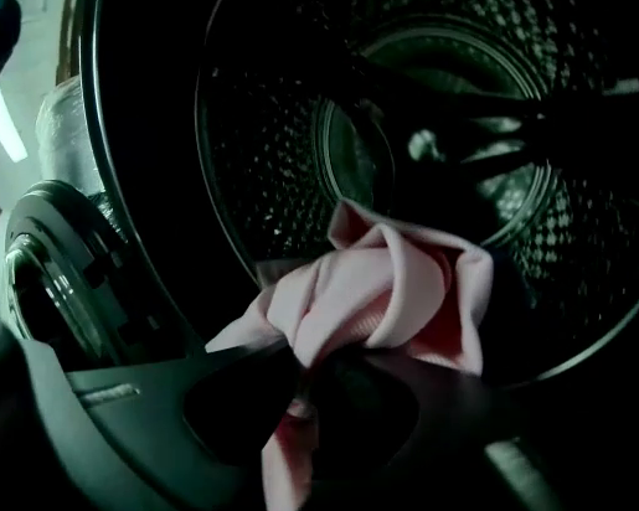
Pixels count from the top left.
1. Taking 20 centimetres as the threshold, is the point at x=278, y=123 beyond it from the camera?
yes
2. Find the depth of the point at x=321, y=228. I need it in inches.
Estimated at 18.5 inches.
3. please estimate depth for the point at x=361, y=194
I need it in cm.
Depth: 45.9 centimetres.
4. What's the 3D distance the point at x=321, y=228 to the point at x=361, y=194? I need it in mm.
Approximately 136 millimetres.
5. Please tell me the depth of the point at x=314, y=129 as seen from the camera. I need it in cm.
It's roughly 41.4 centimetres from the lens.
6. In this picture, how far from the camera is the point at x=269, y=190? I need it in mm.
Maybe 359 millimetres.
